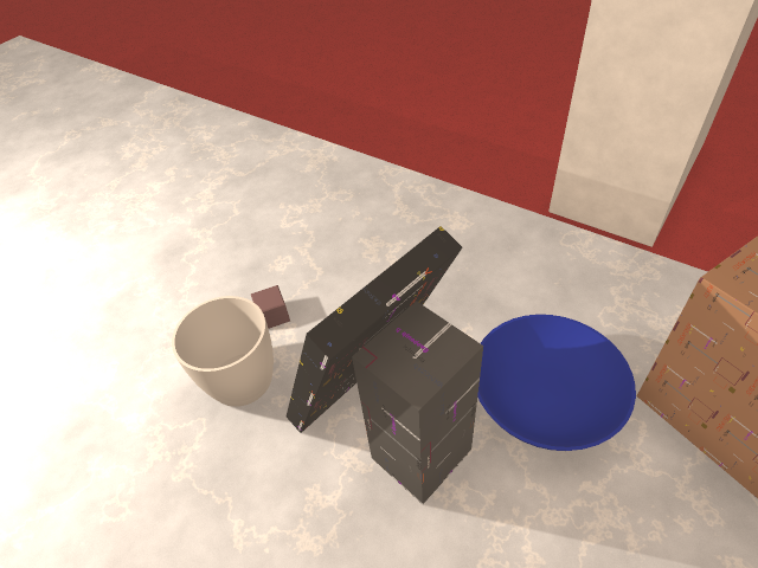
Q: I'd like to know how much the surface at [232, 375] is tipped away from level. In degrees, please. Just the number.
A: 88
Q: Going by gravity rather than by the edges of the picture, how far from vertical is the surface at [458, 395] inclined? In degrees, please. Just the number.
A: 0
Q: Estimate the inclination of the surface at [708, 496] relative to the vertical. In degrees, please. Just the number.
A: 90
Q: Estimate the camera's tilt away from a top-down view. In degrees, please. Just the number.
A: 42
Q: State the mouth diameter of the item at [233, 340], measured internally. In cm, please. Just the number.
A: 8.0
